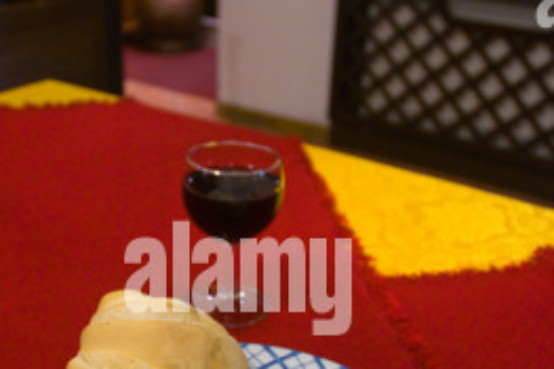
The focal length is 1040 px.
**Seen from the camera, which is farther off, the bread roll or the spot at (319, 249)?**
spot at (319, 249)

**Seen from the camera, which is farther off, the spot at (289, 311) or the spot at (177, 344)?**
spot at (289, 311)

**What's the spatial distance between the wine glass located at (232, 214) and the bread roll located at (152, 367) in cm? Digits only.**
22.6

